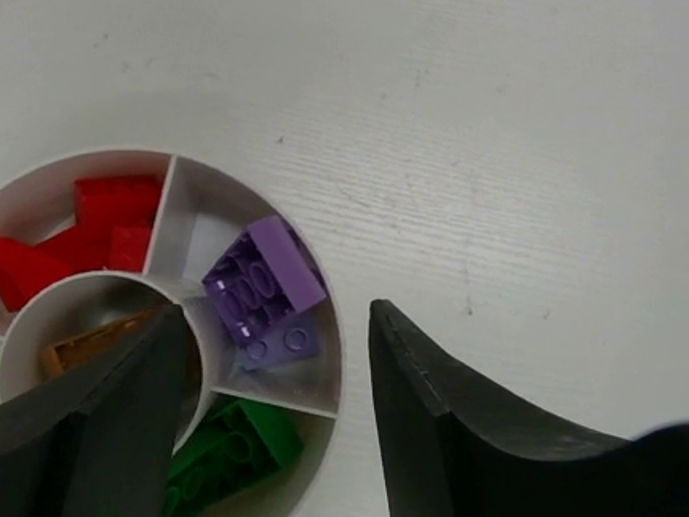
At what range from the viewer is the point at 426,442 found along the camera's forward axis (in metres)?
0.082

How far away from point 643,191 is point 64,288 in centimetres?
27.4

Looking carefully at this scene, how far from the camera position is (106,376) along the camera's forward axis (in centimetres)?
9.6

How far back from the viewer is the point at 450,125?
315 mm

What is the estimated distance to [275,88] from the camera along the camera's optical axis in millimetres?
308

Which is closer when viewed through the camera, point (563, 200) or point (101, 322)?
point (101, 322)

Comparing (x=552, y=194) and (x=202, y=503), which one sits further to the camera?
(x=552, y=194)

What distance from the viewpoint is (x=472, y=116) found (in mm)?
317

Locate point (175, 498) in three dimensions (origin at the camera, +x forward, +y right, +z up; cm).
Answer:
(22.3, -6.0, -8.5)

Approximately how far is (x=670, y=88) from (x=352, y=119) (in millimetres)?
163

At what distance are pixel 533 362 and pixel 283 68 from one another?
188mm

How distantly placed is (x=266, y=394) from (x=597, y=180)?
0.669ft

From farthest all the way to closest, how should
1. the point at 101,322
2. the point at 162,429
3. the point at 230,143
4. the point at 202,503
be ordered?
the point at 230,143 > the point at 202,503 > the point at 101,322 > the point at 162,429

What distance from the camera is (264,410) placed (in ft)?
0.777

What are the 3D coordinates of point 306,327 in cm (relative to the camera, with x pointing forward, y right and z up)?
(23.0, -1.4, -2.5)

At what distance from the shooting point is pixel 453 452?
2.71 inches

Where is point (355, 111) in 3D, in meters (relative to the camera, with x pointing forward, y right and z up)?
(0.311, 0.005, 0.073)

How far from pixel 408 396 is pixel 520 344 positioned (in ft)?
0.760

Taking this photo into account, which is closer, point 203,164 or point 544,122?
point 203,164

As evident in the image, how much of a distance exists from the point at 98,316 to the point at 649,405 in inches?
10.20

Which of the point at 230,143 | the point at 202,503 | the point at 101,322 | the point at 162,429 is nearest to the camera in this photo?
the point at 162,429

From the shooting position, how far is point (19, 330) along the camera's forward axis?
17.9cm

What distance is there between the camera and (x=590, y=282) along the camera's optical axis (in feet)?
1.041
